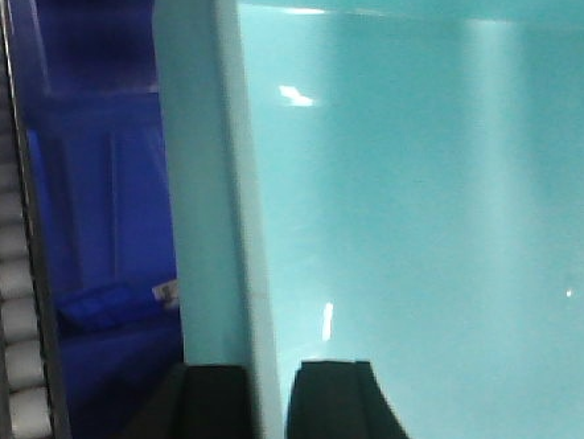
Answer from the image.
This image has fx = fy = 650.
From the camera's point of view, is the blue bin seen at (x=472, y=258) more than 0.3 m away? Nope
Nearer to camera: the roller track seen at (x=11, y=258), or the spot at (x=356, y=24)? The spot at (x=356, y=24)
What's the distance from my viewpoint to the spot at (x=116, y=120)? Approx. 0.41 m
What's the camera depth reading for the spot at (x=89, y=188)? Approx. 0.53 m
